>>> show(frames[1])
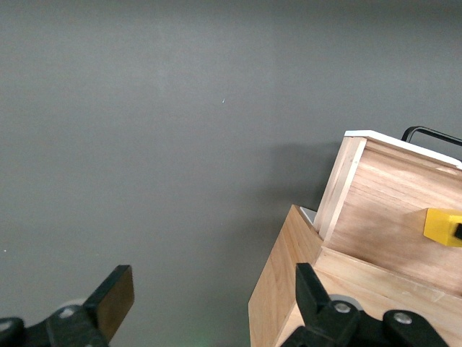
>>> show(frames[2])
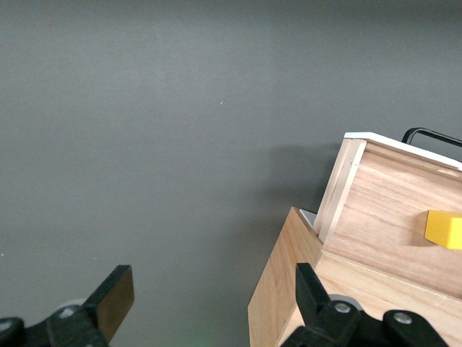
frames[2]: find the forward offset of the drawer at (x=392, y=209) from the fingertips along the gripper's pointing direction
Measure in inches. 11.2
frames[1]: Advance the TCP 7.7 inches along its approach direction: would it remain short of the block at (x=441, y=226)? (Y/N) Y
